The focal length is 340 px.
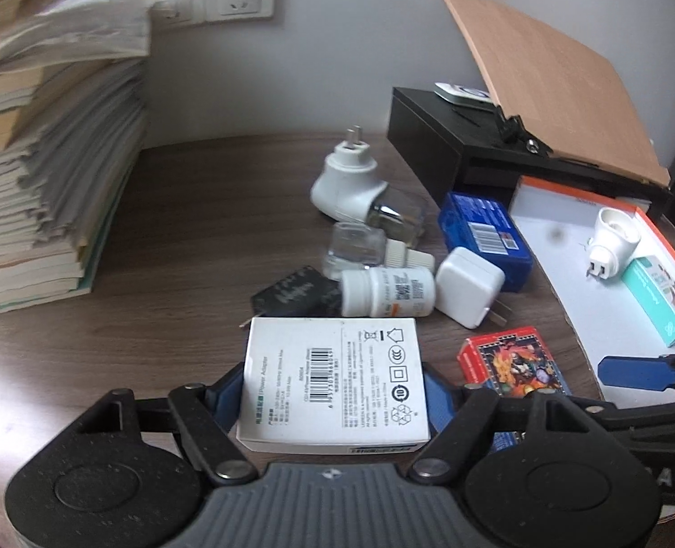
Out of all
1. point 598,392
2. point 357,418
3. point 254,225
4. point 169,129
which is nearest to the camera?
point 357,418

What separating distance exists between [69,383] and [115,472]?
17.5 centimetres

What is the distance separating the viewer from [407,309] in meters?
0.204

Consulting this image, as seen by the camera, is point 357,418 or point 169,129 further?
point 169,129

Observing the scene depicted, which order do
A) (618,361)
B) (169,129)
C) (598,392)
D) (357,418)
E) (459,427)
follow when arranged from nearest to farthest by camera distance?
(459,427) → (357,418) → (618,361) → (598,392) → (169,129)

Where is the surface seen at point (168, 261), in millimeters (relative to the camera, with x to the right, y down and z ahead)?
(-135, -11, 244)

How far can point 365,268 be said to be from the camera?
0.219 metres

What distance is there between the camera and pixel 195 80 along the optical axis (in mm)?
365

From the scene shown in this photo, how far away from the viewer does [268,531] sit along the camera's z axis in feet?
0.136

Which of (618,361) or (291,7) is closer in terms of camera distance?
(618,361)

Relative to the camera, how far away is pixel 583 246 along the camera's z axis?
30.5 cm

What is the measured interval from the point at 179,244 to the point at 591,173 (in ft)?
1.450

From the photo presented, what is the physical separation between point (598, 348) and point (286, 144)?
1.355 ft

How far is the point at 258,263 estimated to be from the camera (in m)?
0.250

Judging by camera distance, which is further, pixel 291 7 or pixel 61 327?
pixel 291 7

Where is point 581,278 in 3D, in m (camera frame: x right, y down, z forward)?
(0.240, 0.001, 0.266)

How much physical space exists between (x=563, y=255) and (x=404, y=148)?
8.85 inches

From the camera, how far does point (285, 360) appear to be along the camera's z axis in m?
0.132

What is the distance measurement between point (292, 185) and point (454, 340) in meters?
0.220

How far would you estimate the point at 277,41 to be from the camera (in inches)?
13.89

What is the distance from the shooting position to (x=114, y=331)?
0.635ft

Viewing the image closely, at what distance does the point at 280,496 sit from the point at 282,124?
46.7cm

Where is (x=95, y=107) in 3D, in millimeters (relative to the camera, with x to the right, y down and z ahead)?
(-212, -152, 212)
